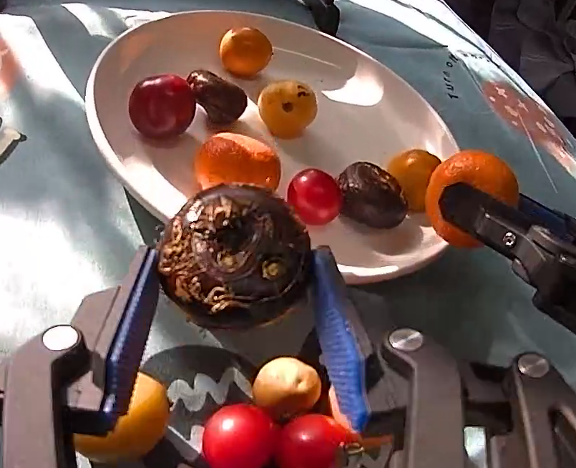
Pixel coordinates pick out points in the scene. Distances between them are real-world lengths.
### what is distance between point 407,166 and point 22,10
The distance separating point 407,166 and point 22,10 is roughly 328 mm.

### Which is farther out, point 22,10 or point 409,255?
Between point 22,10 and point 409,255, the more distant from the lens is point 22,10.

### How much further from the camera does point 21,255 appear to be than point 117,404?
The difference in camera distance, point 21,255 minus point 117,404, is 117 mm.

